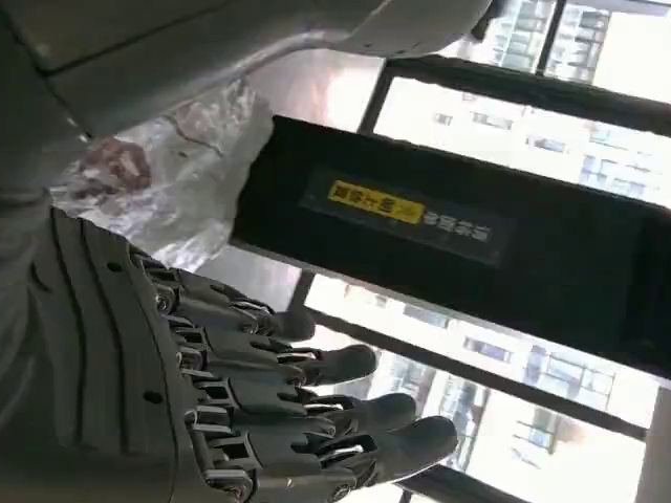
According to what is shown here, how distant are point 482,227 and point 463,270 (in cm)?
4.7

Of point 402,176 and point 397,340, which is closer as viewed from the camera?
point 402,176

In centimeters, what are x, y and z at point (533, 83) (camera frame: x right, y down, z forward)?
(116.5, -99.3, 262.1)

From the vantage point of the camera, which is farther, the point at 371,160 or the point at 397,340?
the point at 397,340

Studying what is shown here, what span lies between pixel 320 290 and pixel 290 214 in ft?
8.42

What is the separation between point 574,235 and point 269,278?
1.720ft

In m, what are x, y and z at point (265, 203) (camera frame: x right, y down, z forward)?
(-0.074, -0.051, 0.487)

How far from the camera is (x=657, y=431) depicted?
2.21 metres

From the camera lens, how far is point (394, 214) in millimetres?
457

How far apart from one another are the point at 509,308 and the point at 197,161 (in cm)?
29.5

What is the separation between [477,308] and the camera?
16.28 inches

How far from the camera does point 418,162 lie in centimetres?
47.0

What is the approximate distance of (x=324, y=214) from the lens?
0.47 metres

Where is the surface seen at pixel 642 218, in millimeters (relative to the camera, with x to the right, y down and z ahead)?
(286, -31, 409)

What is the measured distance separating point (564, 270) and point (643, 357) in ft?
0.32

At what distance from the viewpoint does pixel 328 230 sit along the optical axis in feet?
1.52

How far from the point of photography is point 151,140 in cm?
28.2

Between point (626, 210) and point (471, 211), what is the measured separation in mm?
143

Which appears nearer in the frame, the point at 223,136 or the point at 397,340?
the point at 223,136

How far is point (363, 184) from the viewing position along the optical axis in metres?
0.47

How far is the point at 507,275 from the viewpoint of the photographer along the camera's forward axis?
1.367 ft
